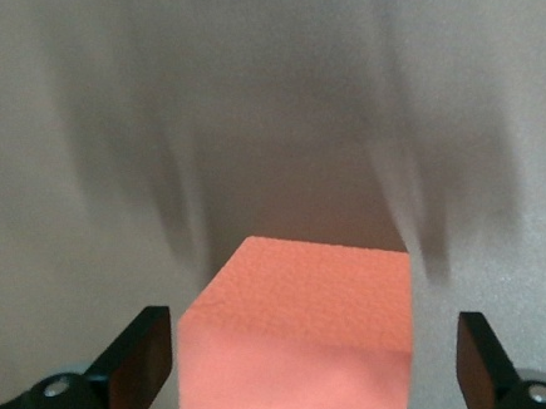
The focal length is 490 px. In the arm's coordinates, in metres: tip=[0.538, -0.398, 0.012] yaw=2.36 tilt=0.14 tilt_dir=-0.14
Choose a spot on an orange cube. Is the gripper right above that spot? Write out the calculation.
Orange cube: at (298, 349)
Spot straight below the gripper: (314, 336)
Offset right in the image ≈ 0.004 m
Offset up in the image ≈ 0.020 m (as if seen from straight overhead; perspective puts the point's pixel below the landing spot)
Image right, in the arm's axes = (cos(yaw), sin(yaw)) = (cos(2.36), sin(2.36)) = (-0.710, 0.704)
Image up, in the arm's axes = (-sin(yaw), cos(yaw)) = (-0.704, -0.710)
Move = offset right · image right + offset up · image up = 0.004 · (-0.710, 0.704) + 0.020 · (-0.704, -0.710) = (-0.017, -0.011) m
Target = tip + move = (0.538, -0.398) + (-0.017, -0.011) = (0.521, -0.409) m
Length of the move = √((-0.017)² + (-0.011)²) = 0.02025 m
Lined up (within 0.02 m)? 0.02025 ≥ 0.02, so no
